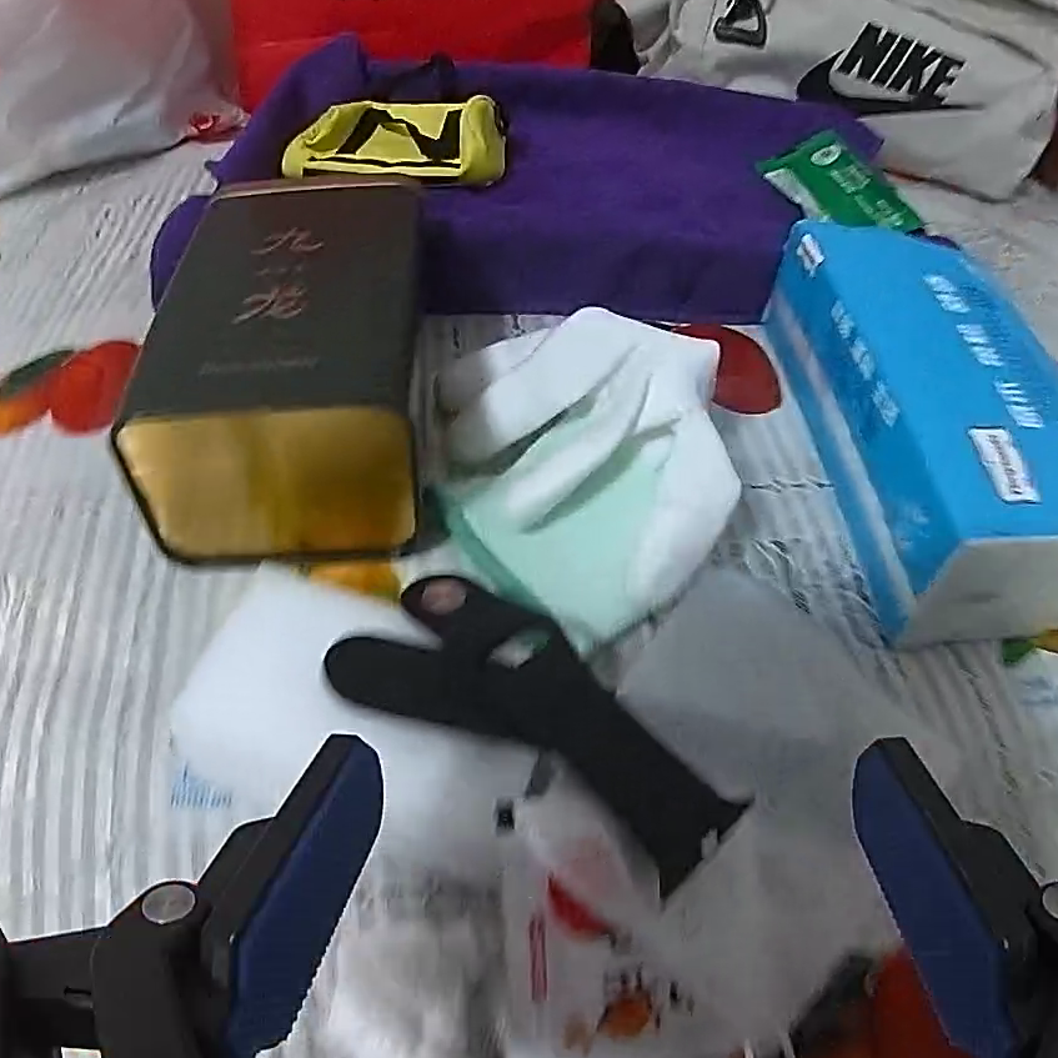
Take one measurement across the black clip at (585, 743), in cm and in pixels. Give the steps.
Actual size ~ 7.7 cm
Edges: (421, 643), (729, 832)
Apparent size = sqrt((729 - 421)**2 + (832 - 643)**2) = 361 px
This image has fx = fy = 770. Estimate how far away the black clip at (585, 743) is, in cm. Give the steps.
Distance from the camera = focal length * actual size / apparent size = 770 * 7.7 / 361 = 16.4 cm
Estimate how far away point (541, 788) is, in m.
0.150
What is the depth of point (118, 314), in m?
0.264
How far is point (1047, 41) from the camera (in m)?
0.420
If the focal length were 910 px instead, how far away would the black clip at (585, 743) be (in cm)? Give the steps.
Distance from the camera = focal length * actual size / apparent size = 910 * 7.7 / 361 = 19.4 cm
